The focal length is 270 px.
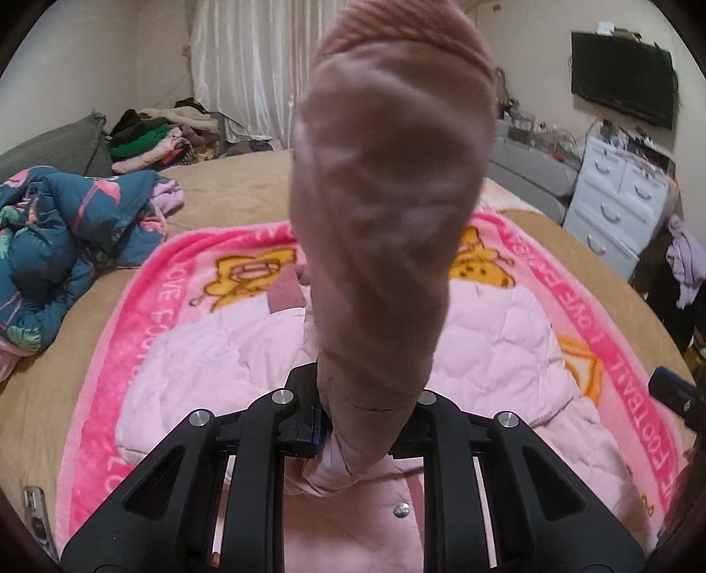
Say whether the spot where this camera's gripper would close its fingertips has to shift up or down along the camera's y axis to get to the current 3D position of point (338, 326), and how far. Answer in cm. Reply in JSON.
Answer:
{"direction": "up", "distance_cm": 2.5}

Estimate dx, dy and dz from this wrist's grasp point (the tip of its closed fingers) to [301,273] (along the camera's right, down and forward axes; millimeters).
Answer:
(-84, -47, 309)

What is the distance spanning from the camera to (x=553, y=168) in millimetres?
1163

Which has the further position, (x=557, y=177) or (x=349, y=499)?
(x=557, y=177)

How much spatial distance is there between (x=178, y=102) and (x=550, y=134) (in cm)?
305.4

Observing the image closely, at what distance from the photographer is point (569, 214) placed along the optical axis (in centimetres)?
114.5

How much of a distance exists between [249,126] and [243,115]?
0.428 ft

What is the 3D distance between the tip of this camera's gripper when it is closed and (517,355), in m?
0.247

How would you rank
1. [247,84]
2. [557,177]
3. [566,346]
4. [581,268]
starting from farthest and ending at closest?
[247,84] → [557,177] → [581,268] → [566,346]

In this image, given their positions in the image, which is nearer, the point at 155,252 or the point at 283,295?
the point at 283,295

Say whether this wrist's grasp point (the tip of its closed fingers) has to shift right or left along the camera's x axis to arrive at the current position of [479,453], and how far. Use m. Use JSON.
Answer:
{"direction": "right", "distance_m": 0.039}

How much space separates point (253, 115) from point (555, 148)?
2.512 meters

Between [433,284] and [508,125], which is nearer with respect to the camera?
[433,284]

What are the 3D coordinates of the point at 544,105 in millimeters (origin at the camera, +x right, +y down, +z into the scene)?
(1458, -1330, 1344)

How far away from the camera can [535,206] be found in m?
1.358

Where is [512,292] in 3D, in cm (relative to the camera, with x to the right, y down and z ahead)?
(23.6, 1.8, 35.2)

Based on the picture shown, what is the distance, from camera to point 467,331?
29.7 centimetres

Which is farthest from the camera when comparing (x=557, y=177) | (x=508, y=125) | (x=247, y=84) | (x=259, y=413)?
(x=247, y=84)

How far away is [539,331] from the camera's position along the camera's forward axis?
0.291 metres

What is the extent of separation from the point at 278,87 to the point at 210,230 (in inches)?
83.08

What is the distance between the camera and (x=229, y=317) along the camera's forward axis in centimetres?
35.6

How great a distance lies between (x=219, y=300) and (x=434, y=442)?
45.1 centimetres

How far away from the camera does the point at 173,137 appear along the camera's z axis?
4.553ft

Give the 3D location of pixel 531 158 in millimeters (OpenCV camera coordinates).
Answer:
(1123, -770, 1313)

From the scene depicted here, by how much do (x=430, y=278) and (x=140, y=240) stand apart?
77.3 centimetres

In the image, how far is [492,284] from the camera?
453mm

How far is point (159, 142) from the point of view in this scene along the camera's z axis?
1336 mm
